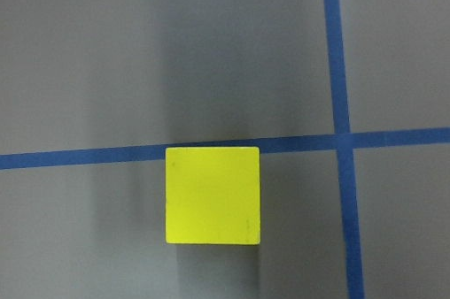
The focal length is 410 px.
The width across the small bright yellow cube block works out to 1.9 inches.
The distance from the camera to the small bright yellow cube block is 8.6 inches.
